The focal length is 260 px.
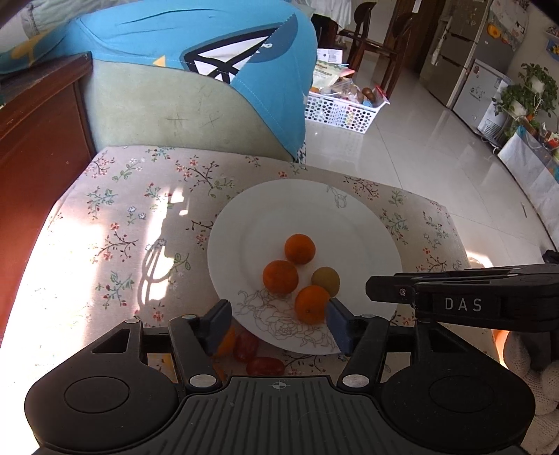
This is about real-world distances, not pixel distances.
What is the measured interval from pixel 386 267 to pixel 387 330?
7.66 inches

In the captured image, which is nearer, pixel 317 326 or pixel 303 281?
pixel 317 326

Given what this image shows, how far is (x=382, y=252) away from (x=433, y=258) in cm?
9.2

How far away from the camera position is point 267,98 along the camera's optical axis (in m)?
0.278

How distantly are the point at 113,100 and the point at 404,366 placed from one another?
47.7cm

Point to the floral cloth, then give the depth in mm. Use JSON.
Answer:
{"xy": [115, 224], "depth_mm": 249}

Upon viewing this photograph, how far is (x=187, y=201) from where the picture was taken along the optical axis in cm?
28.6

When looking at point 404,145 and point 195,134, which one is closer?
point 195,134

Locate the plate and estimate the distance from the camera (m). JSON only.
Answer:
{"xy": [366, 224], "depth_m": 0.299}

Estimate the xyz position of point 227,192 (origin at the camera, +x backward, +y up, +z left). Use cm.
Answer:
(-30.3, 5.9, 6.3)

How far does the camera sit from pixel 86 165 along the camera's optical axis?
302 mm

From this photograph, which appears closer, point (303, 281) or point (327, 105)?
point (303, 281)

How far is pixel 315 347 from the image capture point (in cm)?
20.4

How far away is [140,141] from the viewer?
0.324 m

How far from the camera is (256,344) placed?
20.2 cm

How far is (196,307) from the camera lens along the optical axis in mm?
221

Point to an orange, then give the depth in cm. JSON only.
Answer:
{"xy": [310, 304], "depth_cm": 21.2}

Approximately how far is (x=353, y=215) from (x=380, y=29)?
4.202m

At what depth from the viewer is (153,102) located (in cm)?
27.9

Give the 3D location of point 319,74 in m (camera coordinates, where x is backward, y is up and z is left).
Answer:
(-0.948, 0.720, -0.170)
